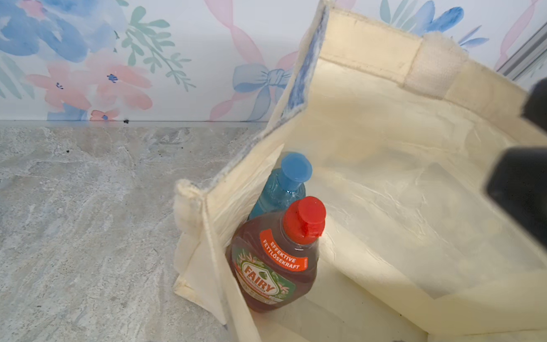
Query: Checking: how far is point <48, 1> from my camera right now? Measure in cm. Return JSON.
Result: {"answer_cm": 31.7}
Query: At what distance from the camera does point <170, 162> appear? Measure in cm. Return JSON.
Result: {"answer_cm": 41.9}
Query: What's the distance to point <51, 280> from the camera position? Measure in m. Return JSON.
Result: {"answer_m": 0.299}
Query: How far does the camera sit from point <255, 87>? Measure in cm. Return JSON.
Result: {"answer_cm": 48.3}
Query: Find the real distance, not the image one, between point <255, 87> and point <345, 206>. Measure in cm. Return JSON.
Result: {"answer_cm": 24.9}
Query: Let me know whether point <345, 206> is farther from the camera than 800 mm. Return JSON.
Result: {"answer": false}
